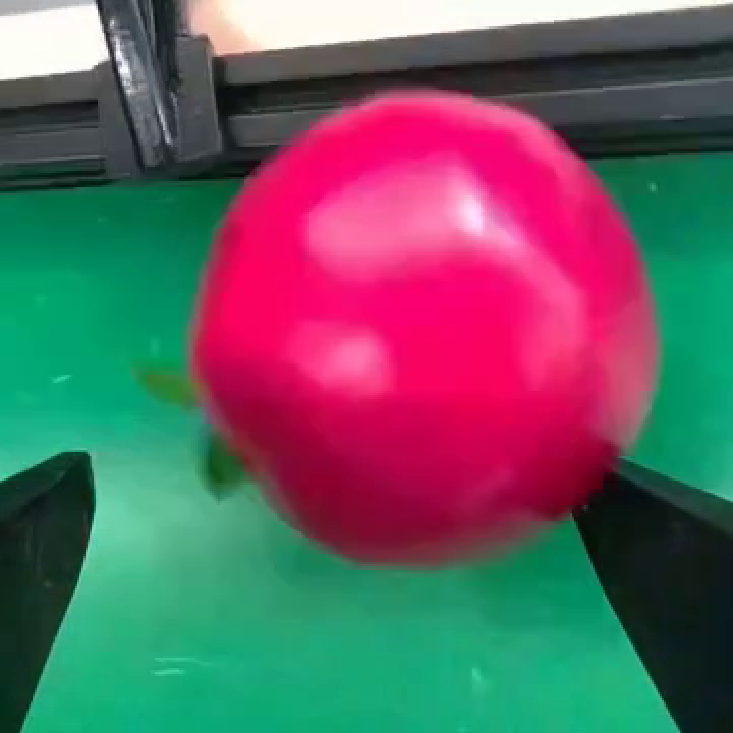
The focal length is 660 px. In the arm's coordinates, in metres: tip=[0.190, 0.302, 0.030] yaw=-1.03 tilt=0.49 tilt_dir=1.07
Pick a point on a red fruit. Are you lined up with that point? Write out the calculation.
Red fruit: at (424, 349)
Spot straight below the gripper: (342, 487)
Offset right in the picture ≈ 0.014 m
Offset up in the picture ≈ 0.020 m
Picture right, in the arm's axes = (cos(yaw), sin(yaw)) = (cos(-1.03), sin(-1.03)) = (0.515, -0.857)
Picture up, in the arm's axes = (-sin(yaw), cos(yaw)) = (0.857, 0.515)
Move = offset right * picture right + offset up * picture up = 0.014 * (0.515, -0.857) + 0.020 * (0.857, 0.515) = (0.024, -0.002) m
New position = tip + move = (0.190, 0.302) + (0.024, -0.002) = (0.214, 0.300) m
Distance to move = sqrt(0.024^2 + (-0.002)^2) = 0.024 m
Lined up (within 0.02 m)? 0.024 >= 0.02, so no
